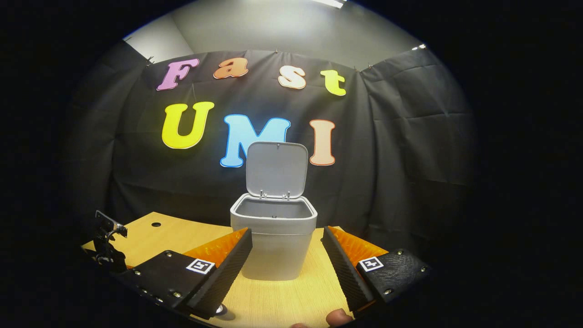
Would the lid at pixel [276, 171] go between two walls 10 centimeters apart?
No
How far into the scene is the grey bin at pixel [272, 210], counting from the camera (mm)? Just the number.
473
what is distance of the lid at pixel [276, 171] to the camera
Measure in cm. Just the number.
46.4
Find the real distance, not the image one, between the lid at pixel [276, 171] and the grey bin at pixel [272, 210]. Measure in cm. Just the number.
15.2
